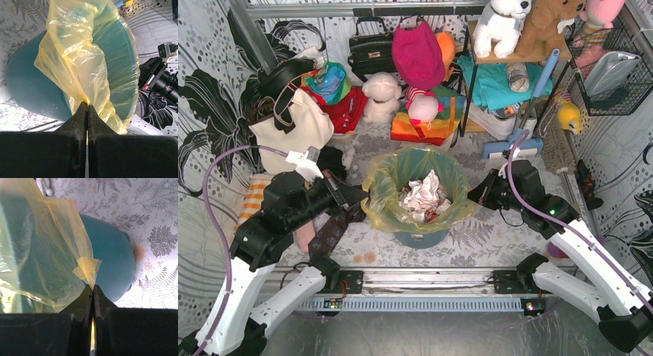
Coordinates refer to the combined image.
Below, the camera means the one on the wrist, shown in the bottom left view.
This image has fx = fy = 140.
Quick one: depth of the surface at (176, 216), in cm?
27

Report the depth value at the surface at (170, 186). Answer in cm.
27

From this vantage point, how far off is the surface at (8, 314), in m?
0.03

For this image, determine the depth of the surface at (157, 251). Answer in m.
0.30

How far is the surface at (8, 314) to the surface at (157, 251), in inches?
12

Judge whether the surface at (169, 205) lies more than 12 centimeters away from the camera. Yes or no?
yes

